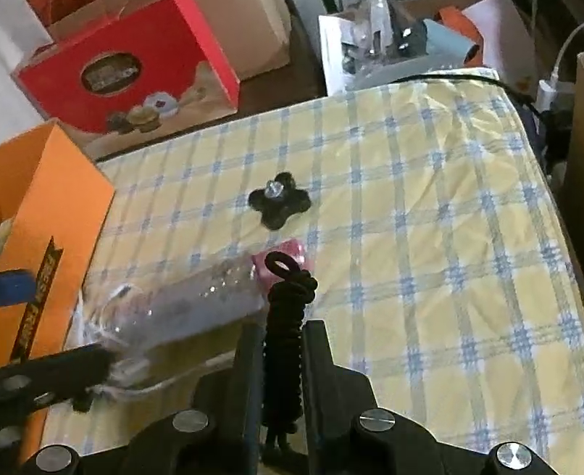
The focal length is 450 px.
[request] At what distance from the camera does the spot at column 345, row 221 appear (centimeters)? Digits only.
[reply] 29.2
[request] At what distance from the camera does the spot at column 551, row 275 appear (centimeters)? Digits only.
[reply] 21.8
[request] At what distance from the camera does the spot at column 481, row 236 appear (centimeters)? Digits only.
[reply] 24.9
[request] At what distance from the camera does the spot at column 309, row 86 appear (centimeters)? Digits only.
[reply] 71.8
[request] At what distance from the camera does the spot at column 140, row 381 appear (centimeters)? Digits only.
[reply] 26.3
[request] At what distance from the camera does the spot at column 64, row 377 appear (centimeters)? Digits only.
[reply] 15.1
